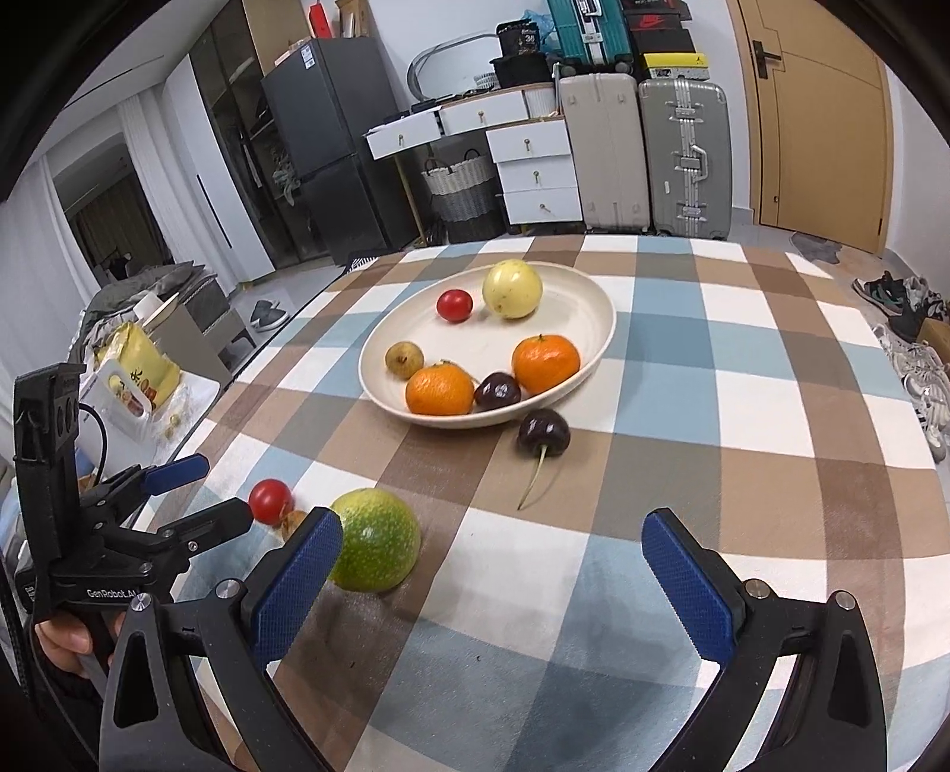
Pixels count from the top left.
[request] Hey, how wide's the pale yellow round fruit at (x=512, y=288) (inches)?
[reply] Approximately 2.2 in.
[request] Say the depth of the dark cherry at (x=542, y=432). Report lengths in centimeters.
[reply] That's 21.6 cm.
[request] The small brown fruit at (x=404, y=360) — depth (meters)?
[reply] Somewhere near 0.294 m.
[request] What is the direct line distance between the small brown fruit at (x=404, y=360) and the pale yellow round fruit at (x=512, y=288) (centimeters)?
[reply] About 11.3 cm apart.
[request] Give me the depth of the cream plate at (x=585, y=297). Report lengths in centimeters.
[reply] It's 32.1 cm away.
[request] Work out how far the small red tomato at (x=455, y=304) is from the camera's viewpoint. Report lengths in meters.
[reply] Looks like 0.342 m.
